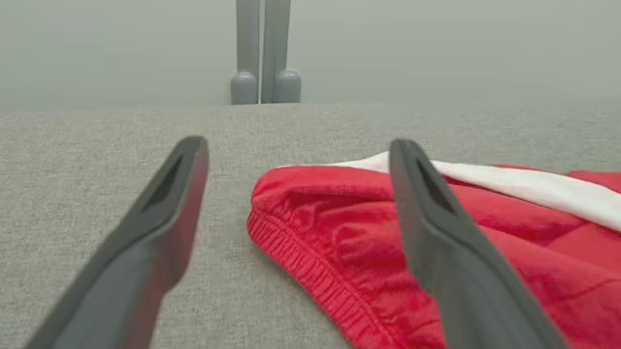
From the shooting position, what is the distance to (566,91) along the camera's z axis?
840 millimetres

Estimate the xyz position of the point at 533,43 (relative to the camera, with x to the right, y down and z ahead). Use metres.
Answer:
(0.373, -0.220, 0.762)

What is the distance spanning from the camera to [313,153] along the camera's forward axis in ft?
1.035

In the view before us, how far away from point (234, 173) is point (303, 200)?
7.7 centimetres

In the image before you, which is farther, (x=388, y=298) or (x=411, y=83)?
(x=411, y=83)

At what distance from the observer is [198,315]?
21.1 centimetres

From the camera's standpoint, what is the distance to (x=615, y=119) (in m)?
0.400

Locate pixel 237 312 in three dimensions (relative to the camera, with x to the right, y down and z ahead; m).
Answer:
(-0.034, 0.062, 0.214)

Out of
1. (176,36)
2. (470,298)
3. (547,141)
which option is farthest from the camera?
(176,36)

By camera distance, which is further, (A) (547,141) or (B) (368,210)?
(A) (547,141)

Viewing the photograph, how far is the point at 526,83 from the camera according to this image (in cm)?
81.2

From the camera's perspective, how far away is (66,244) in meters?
0.234

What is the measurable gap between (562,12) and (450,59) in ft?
0.641

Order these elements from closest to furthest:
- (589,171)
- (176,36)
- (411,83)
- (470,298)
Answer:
(470,298), (589,171), (176,36), (411,83)

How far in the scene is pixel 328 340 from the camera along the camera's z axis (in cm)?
20.7

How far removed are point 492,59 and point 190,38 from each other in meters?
0.495

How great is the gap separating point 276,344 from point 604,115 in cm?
35.9

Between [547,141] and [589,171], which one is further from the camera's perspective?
[547,141]

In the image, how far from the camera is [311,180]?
0.747 ft

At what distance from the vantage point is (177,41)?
0.635 metres

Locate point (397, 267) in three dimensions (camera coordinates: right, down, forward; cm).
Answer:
(3.9, 4.1, 21.3)

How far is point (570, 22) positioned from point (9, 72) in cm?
87.8

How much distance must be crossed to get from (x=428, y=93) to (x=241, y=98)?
32.0 centimetres
